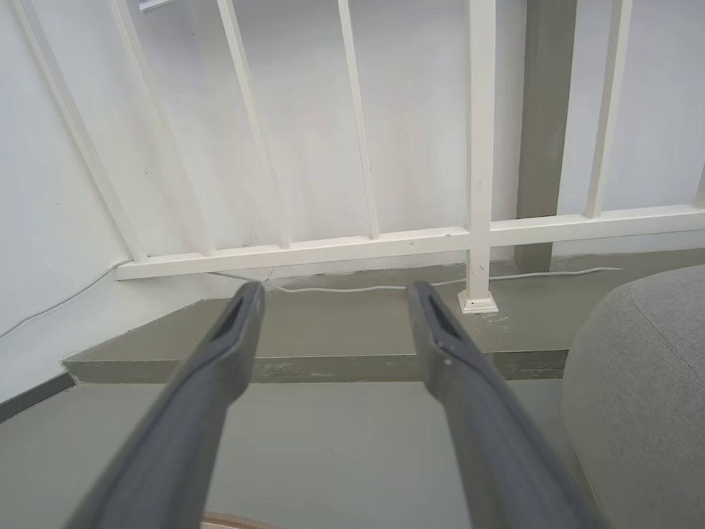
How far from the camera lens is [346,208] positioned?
989 mm

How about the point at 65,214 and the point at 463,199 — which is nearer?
the point at 65,214

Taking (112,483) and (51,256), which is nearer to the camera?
(112,483)

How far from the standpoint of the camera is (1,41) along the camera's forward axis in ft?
1.982

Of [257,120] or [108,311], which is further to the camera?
[108,311]

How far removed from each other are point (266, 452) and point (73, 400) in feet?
1.853

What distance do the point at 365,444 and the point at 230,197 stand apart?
0.718m

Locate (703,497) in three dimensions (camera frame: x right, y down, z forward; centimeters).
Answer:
(25.4, 16.8, 26.5)

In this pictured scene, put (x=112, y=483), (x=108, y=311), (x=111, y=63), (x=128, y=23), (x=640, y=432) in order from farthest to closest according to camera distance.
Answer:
(x=108, y=311), (x=111, y=63), (x=128, y=23), (x=640, y=432), (x=112, y=483)

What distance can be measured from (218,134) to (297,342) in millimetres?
579

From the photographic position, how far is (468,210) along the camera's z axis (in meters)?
0.708

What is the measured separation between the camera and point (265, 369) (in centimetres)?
76.7

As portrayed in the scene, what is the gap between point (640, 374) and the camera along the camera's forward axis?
1.147 ft

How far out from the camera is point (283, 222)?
2.519 feet

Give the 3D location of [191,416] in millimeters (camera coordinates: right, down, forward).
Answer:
(-30, 28, 65)

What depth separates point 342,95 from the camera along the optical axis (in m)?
0.852

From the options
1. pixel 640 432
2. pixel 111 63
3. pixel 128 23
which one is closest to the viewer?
pixel 640 432

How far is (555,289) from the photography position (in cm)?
82.8

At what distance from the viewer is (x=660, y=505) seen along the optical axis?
0.304 meters

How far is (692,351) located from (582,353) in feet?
0.452

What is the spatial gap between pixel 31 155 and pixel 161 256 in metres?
0.338

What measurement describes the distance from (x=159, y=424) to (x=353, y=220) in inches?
37.64

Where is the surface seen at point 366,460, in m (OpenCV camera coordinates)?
(0.023, 0.326, 0.603)
